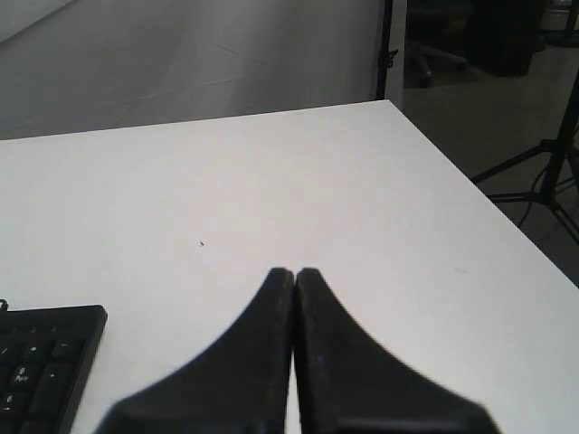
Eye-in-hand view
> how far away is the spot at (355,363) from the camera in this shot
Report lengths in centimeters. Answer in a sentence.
The spot at (355,363) appears at a camera distance of 6.9 centimeters.
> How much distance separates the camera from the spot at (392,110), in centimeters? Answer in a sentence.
Along the camera's viewing axis, the spot at (392,110) is 65.9 centimeters out.
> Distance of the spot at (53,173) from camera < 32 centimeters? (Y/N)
N
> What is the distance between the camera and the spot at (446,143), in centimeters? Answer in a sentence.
The spot at (446,143) appears at a camera distance of 235.0 centimeters.
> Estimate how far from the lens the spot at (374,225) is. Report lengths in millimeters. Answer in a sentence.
Relative to the camera, the spot at (374,225) sits at a depth of 428 millimeters.
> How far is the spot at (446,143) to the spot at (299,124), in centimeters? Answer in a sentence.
The distance of the spot at (446,143) from the spot at (299,124) is about 190.9 centimeters.
